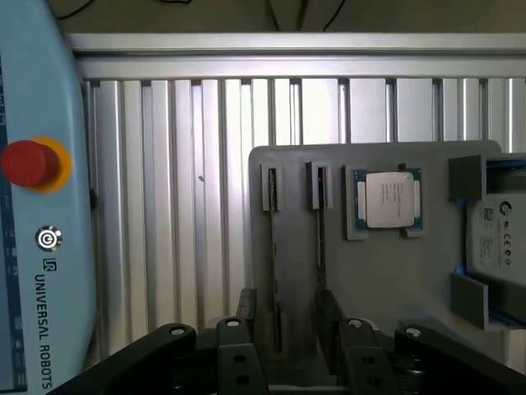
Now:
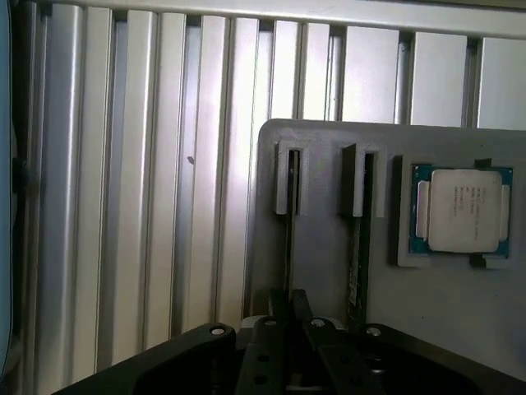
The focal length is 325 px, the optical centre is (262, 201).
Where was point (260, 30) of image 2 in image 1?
[242, 85]
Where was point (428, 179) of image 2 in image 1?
[364, 180]
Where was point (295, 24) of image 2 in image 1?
[266, 80]
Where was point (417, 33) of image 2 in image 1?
[350, 79]
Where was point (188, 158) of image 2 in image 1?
[199, 177]
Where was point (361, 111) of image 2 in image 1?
[316, 134]
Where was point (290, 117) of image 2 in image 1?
[267, 143]
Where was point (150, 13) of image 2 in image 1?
[166, 81]
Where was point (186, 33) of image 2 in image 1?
[192, 91]
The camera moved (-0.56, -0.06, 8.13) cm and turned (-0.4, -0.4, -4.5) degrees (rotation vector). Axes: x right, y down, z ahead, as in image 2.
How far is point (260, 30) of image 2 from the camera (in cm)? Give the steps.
Same point in image 1: (242, 85)
Lens distortion: small
With the camera's turn undone = (242, 85) rotated by (0.4, 0.4, 4.5) degrees = (253, 81)
Parallax in y = 81 - 30 = 51 px
Pixels from centre = 81 - 201 = -120 px
Depth = (focal length × move down - pixels from centre × move ahead) / parallax = (325 × (-0.06) - (-120) × 8.13) / 51 = (-19.5 - (-975.6)) / 51 = 956.1 / 51 = 18.7 cm
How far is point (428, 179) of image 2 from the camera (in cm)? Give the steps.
Same point in image 1: (364, 180)
Lens distortion: small
With the camera's turn undone = (364, 180) rotated by (0.4, 0.4, 4.5) degrees = (368, 186)
Parallax in x = 368 - 428 = -60 px
Pixels from centre = 368 - 262 = 106 px
Depth = (focal length × move right - pixels from centre × move ahead) / parallax = (325 × (-0.56) - 106 × 8.13) / (-60) = (-182 - 861.78) / (-60) = -1043.78 / (-60) = 17.4 cm
